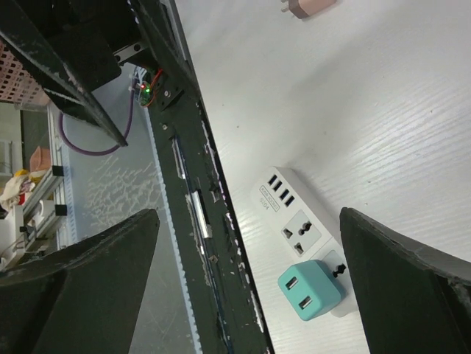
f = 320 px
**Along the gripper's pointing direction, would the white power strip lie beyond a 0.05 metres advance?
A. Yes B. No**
A

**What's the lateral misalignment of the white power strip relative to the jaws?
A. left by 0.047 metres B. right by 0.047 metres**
B

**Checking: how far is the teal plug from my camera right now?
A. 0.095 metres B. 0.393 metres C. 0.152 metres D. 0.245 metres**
D

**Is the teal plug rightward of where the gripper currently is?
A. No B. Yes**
B

